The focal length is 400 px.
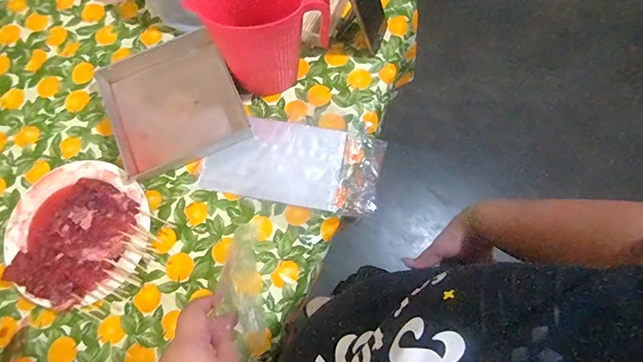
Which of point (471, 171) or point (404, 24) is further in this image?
point (471, 171)

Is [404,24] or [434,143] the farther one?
[434,143]

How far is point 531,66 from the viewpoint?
4.156 ft

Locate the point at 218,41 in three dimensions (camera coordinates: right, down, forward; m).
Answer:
(-0.163, -0.220, 0.615)

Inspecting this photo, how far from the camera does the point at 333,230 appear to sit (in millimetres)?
726

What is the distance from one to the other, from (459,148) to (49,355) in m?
1.309

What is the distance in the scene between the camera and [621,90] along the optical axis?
1.103 metres

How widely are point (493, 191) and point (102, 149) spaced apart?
49.42 inches

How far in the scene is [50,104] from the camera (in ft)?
2.472

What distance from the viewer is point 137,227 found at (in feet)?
2.190

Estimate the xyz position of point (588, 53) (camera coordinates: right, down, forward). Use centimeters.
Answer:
(73.2, -35.4, 114.7)

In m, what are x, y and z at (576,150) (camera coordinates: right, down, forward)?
(0.803, -0.097, 1.325)

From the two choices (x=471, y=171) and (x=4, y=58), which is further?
(x=471, y=171)

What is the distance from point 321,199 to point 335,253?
637 mm

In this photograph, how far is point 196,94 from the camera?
76.3cm

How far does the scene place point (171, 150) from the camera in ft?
2.427

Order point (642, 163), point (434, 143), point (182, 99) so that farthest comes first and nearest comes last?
point (434, 143) > point (642, 163) > point (182, 99)

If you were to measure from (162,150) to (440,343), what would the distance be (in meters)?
0.641

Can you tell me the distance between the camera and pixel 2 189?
70.6 cm

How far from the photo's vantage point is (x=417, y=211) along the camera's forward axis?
141.9 centimetres

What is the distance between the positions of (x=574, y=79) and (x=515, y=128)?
0.240 m

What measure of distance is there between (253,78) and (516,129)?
3.451 ft

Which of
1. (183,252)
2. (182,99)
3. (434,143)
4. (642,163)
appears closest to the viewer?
(183,252)
